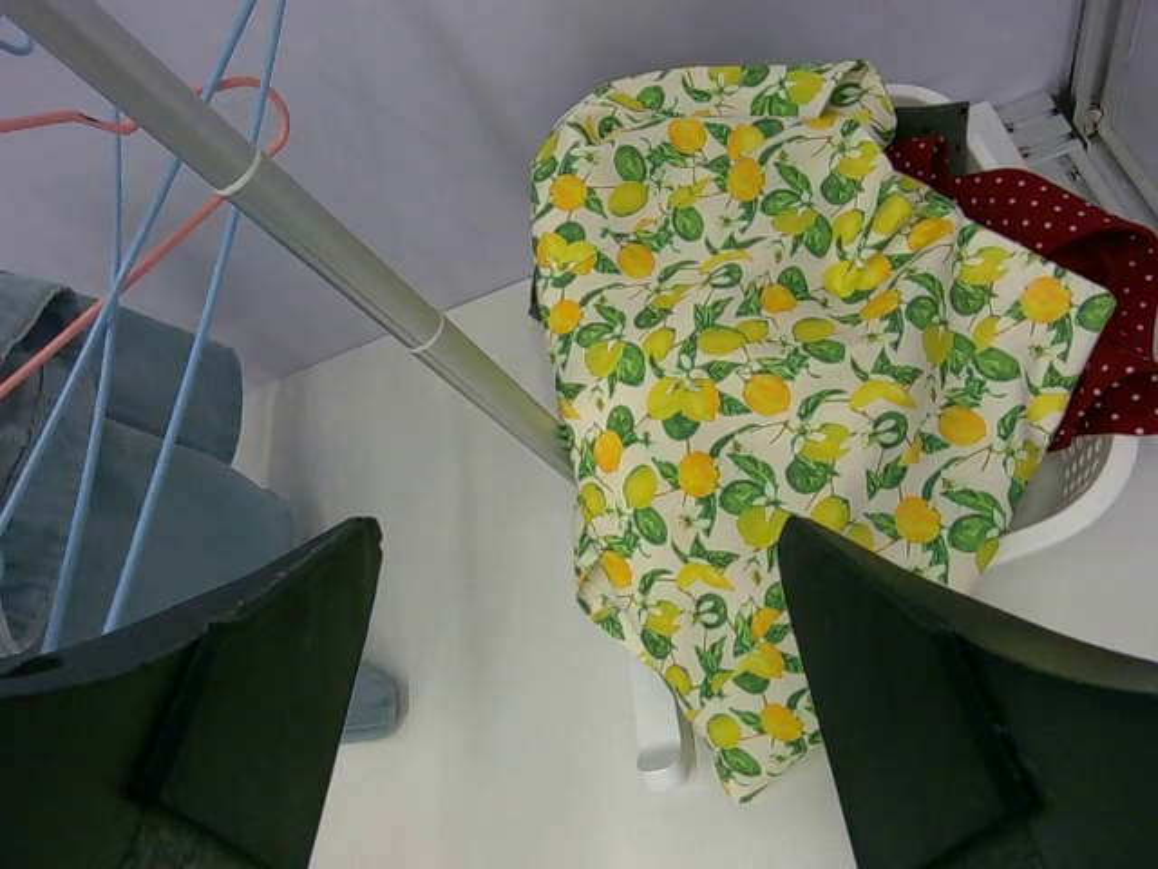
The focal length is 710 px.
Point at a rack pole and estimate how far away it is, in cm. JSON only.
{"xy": [324, 245], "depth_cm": 26.8}
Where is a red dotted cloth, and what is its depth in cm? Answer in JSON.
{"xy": [1070, 238], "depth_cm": 37.8}
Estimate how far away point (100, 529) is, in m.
0.437
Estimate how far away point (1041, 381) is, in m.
0.355
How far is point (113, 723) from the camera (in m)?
0.066
